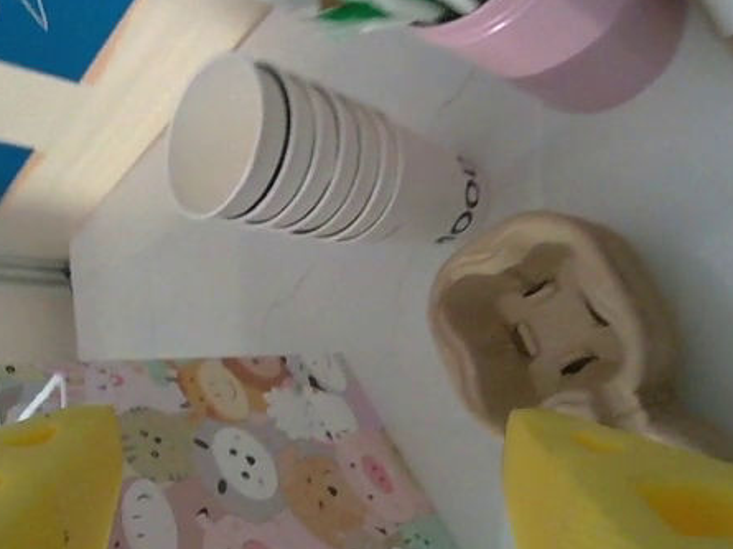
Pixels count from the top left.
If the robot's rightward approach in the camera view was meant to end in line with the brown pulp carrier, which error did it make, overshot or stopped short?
Stopped short.
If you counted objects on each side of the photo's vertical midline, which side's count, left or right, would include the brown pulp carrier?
Right.
